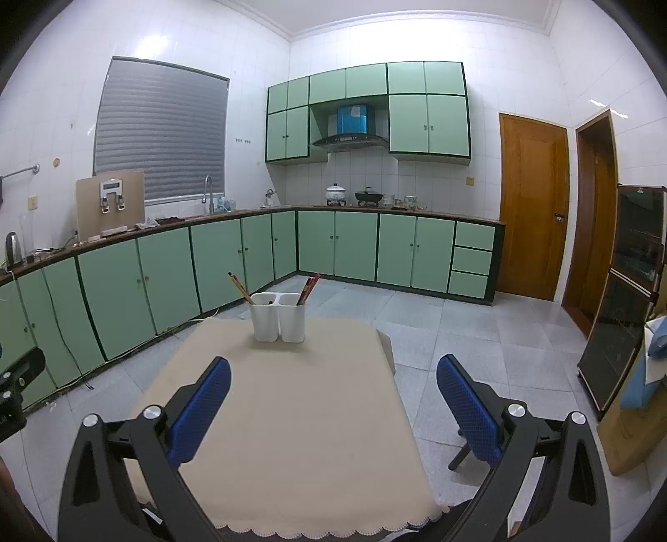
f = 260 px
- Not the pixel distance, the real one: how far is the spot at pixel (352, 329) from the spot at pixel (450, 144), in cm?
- 209.6 cm
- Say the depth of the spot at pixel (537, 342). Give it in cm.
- 147.1 cm
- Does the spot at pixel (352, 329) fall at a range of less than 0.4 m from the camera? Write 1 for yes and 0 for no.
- 0
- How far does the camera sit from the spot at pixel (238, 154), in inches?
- 96.3 in
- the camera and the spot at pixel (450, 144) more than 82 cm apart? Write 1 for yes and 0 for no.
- 1
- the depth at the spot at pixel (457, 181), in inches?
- 93.9 in
